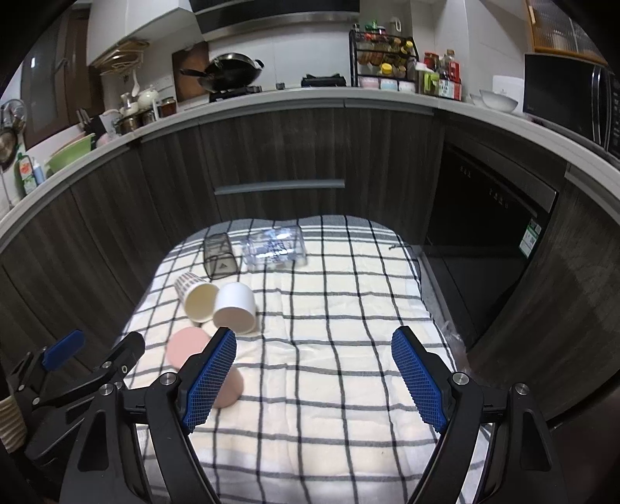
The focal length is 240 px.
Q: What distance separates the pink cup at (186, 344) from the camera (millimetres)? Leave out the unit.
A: 229
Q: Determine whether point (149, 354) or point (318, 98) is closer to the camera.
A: point (149, 354)
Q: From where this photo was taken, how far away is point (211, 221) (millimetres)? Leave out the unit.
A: 1106
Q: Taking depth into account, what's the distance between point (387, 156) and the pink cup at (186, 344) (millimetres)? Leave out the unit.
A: 938
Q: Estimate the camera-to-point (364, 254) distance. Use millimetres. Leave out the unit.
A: 500
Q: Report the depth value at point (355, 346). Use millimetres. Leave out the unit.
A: 339
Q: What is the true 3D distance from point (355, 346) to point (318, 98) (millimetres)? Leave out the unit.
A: 832
